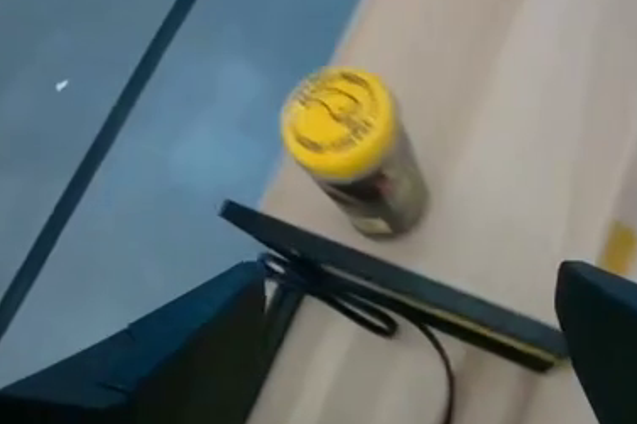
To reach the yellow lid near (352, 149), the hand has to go left.
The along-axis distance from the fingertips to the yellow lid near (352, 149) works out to 11.6 cm.
